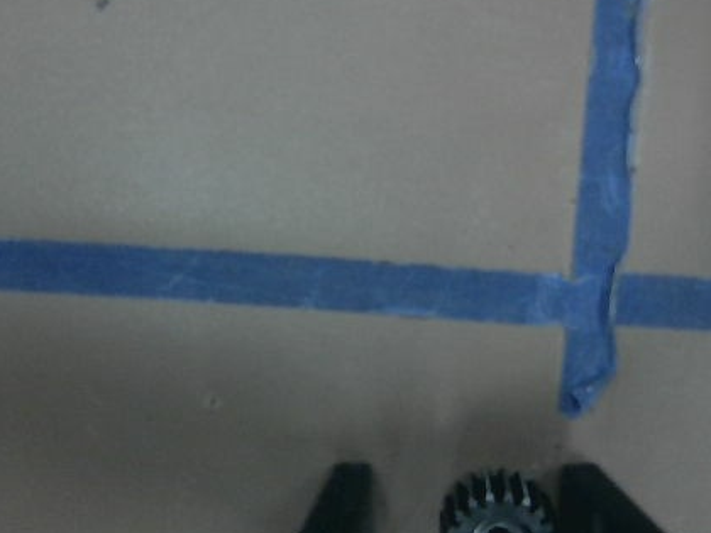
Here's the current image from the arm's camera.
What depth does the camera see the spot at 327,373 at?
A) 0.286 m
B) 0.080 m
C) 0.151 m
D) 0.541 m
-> C
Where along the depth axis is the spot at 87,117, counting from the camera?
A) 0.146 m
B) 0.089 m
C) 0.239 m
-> A
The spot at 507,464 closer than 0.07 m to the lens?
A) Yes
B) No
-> B
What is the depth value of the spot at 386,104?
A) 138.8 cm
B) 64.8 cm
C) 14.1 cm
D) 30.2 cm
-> C
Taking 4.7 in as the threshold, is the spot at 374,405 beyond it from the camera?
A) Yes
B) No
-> A
